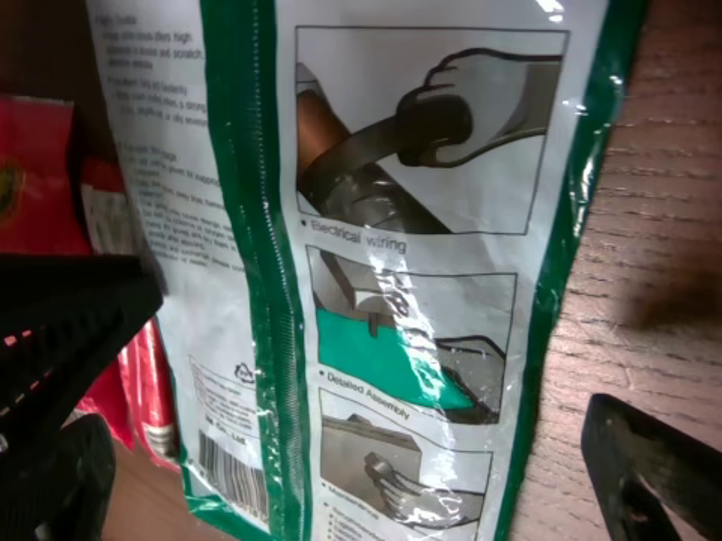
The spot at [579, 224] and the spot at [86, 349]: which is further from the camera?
spot at [86, 349]
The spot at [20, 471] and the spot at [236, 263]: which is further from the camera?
spot at [236, 263]
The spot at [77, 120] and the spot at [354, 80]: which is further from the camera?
spot at [77, 120]
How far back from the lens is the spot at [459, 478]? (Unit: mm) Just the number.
143
